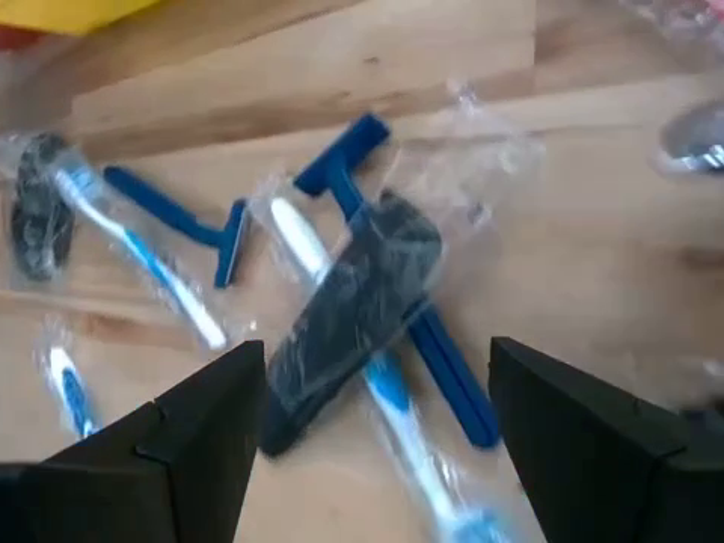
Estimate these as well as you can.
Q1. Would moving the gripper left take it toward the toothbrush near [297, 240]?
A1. yep

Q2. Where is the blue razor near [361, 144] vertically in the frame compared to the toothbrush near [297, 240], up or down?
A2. up

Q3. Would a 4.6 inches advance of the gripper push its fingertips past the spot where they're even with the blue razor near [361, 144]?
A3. yep

